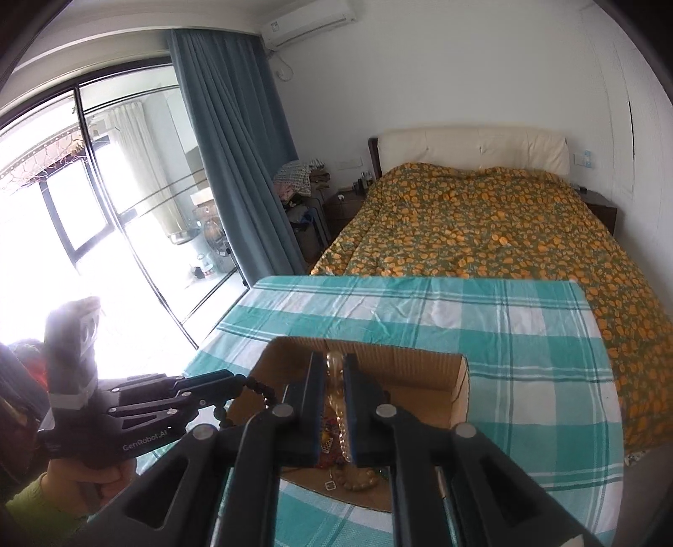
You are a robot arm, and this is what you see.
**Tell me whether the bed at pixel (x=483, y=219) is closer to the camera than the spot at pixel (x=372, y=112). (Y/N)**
Y.

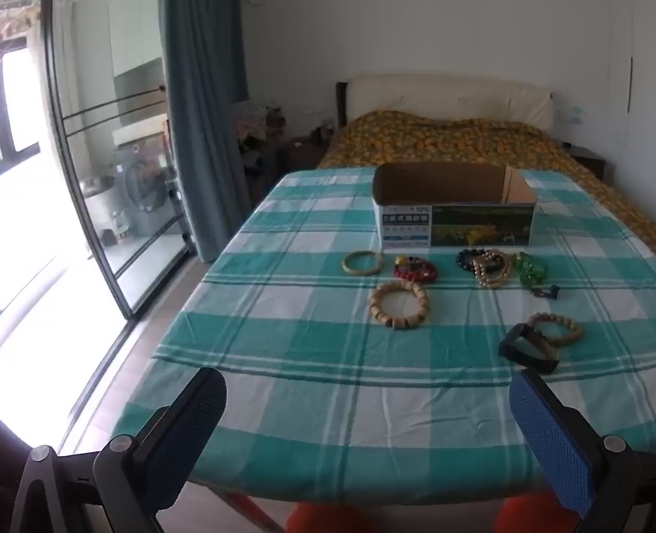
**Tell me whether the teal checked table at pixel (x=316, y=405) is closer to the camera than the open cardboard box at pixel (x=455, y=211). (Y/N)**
Y.

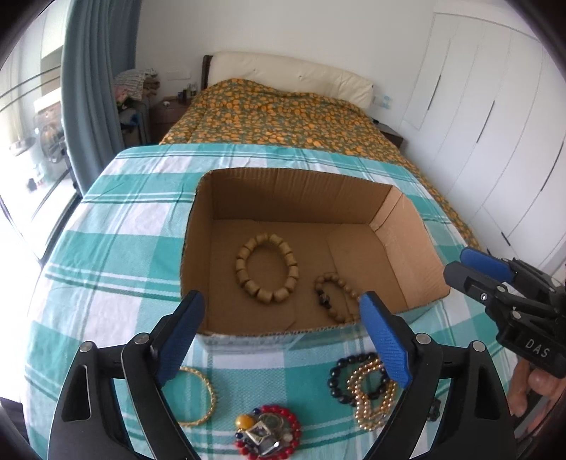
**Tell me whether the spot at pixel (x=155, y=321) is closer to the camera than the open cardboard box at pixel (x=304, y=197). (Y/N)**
Y.

